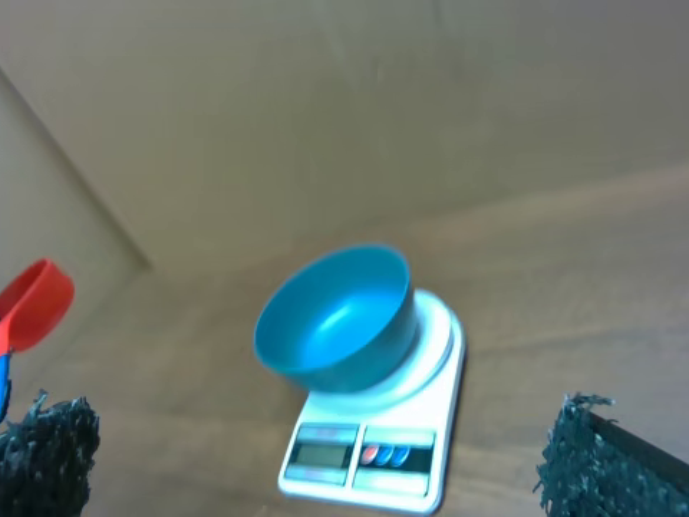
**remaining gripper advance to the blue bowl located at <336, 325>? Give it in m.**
Around 0.374 m to go.

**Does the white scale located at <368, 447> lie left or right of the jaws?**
Going by the photo, right.

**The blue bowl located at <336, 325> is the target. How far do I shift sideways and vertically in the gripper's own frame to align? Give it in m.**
Shift 0.007 m to the right and 0.217 m down.

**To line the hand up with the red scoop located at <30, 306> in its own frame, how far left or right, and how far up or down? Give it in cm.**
To line the gripper up with the red scoop located at <30, 306> in its own frame, it should move 18.1 cm to the left and 7.4 cm down.

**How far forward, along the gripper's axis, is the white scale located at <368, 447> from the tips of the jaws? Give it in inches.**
That'd be 8.9 in.

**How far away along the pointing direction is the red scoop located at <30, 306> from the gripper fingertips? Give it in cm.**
17.0 cm more.

